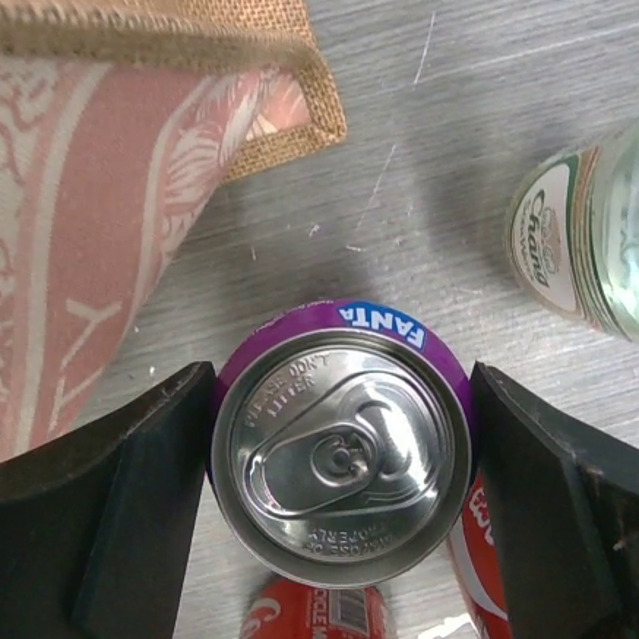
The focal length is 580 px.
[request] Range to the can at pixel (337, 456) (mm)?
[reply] 127 mm
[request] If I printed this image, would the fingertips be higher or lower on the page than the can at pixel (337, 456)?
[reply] higher
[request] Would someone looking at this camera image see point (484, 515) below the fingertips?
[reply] yes
